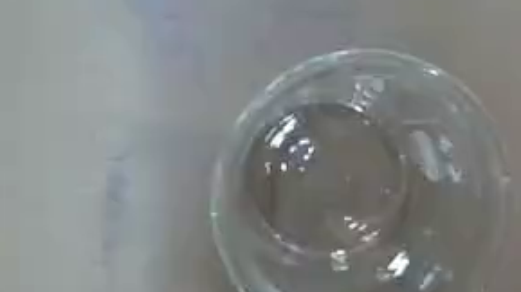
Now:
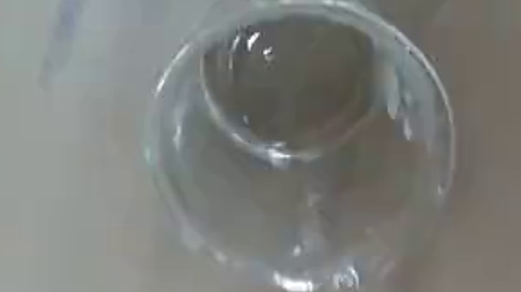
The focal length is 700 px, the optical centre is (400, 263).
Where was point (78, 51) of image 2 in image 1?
[133, 222]
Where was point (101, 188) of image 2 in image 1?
out of view
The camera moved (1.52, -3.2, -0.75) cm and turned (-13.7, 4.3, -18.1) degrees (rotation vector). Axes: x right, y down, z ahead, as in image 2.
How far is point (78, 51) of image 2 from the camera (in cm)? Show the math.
Same point in image 1: (133, 222)
Lens distortion: small
Corrected for the turn = (133, 222) rotated by (13.7, -4.3, 18.1) degrees = (110, -53)
Shift in y = -53 - 51 = -104 px
Pixels from centre = -53 - 263 = -316 px
Depth = (focal length · move down - pixels from centre · move ahead) / shift = (700 · (-3.2) - (-316) · (-0.75)) / (-104) = (-2240 - 237) / (-104) = -2477 / (-104) = 23.8 cm
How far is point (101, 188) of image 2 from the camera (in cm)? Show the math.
Same point in image 1: out of view, so can't triangulate
Depth by eye ≈ 26.6 cm
